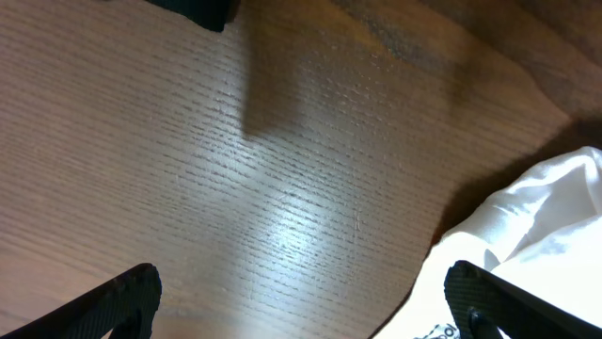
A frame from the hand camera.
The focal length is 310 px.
approach-axis distance from fingertips to the cloth located at 530,235: 5.2 centimetres
L/R of the cloth located at 530,235 w.r.t. gripper: right
